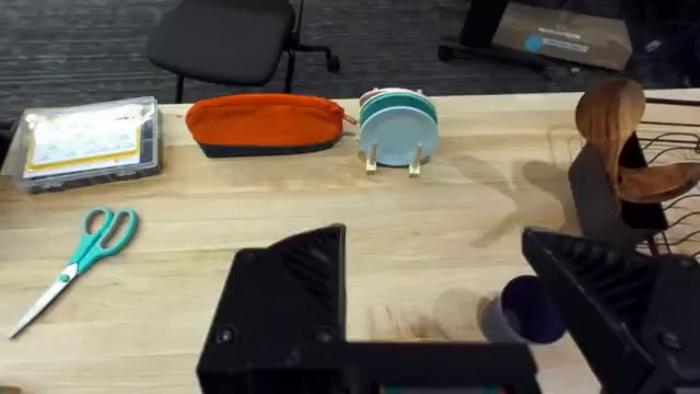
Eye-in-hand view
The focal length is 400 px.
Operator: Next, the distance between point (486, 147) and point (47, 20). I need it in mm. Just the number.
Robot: 2296
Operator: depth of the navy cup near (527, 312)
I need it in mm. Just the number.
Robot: 503
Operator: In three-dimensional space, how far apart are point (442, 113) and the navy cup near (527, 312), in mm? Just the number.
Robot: 351
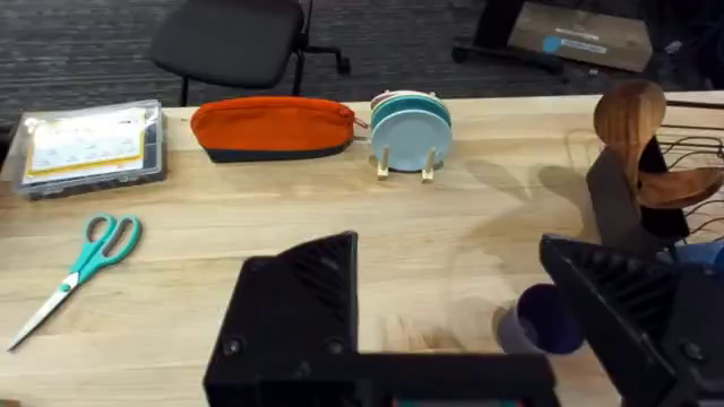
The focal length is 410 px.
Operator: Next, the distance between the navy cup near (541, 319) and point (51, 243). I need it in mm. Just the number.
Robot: 662
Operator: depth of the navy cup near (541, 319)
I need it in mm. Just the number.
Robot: 505
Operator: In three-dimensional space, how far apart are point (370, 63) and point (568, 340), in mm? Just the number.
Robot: 1689
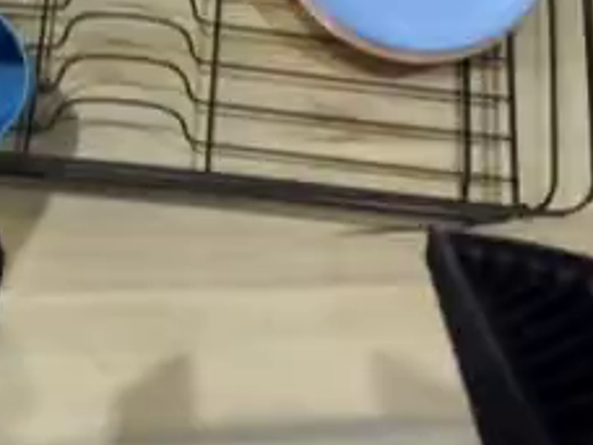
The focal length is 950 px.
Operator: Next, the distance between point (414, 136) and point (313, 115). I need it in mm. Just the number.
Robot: 66
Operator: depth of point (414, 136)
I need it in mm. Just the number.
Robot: 616
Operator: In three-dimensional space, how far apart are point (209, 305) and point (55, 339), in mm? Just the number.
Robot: 92
